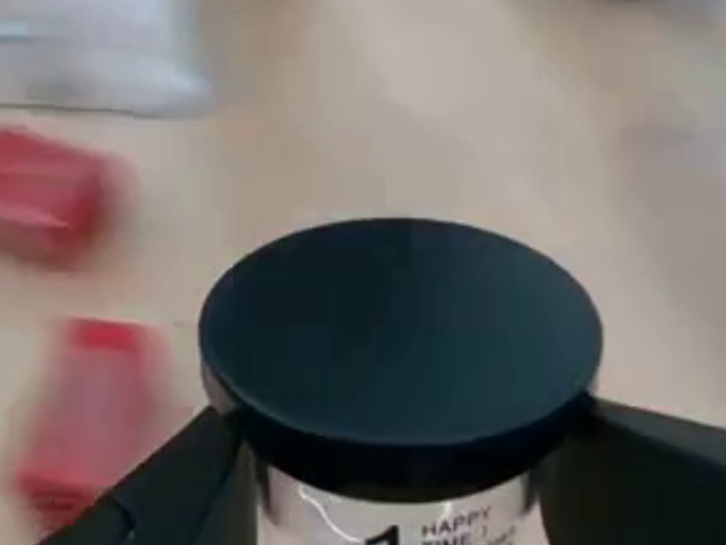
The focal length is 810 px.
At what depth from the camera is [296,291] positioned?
3.95 inches

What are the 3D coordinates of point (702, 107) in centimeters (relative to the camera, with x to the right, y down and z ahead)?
(17.5, -8.5, 42.6)

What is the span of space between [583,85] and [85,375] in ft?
1.00

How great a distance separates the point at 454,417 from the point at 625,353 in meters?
0.26

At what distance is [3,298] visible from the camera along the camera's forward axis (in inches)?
11.98

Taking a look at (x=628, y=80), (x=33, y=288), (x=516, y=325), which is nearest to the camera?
(x=516, y=325)

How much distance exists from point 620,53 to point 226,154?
22.9cm

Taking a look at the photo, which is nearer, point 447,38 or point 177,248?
point 177,248

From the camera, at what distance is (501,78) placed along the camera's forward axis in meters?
0.42

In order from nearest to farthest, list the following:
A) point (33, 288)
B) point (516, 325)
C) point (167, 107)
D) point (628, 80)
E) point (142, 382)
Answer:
point (516, 325) → point (142, 382) → point (33, 288) → point (167, 107) → point (628, 80)

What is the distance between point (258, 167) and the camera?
1.194 feet

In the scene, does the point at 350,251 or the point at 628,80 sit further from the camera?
the point at 628,80

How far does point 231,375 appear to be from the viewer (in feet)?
0.29

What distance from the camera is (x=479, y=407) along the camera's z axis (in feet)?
0.27

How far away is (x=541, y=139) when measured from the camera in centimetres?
39.6

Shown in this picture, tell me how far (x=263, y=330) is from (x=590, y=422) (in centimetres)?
3.8

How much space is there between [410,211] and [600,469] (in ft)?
0.91

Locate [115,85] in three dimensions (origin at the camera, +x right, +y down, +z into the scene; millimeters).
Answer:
(-120, -91, 388)

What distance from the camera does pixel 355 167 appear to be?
1.216 feet

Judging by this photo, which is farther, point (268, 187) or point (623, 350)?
point (268, 187)

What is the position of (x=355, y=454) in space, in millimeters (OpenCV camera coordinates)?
(-1, 18, 80)

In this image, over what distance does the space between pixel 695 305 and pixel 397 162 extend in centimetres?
14.3

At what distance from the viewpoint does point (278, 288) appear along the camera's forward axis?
0.331ft
